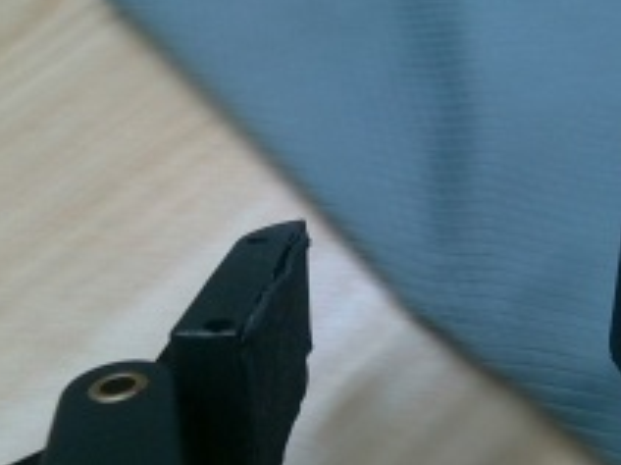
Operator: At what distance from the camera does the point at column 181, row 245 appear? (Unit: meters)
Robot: 0.144 m
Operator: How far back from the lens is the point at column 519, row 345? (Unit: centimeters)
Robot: 11.9 cm
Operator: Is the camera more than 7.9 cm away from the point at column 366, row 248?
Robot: yes
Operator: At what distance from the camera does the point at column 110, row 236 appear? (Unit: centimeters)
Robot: 14.8 cm
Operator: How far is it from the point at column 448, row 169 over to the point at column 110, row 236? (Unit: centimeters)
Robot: 7.6 cm
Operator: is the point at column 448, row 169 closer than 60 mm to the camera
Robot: no
